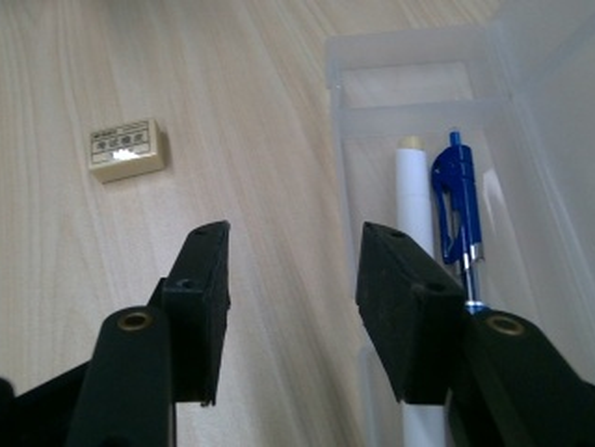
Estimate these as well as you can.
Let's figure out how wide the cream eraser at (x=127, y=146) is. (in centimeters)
2.3 centimeters

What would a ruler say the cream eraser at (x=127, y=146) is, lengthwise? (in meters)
0.034 meters

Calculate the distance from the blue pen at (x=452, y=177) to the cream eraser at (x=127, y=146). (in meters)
0.139 meters

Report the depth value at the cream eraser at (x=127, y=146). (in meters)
0.182 meters

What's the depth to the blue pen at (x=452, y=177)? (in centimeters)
16.2 centimeters

